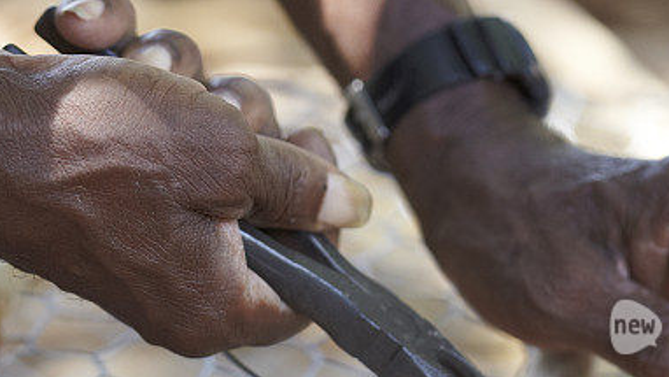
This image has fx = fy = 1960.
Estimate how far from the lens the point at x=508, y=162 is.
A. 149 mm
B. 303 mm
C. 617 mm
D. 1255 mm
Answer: C
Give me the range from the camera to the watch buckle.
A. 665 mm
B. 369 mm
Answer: A
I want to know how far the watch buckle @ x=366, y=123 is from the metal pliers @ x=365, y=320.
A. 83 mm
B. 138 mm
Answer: B
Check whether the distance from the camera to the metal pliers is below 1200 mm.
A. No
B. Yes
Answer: B
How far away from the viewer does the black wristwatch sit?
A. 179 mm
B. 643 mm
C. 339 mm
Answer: B
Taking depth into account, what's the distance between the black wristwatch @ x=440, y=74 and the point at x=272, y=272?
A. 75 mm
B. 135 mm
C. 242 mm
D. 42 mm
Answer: B
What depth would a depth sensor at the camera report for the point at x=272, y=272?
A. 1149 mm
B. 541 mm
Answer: B
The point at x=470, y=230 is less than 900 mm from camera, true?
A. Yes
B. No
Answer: A
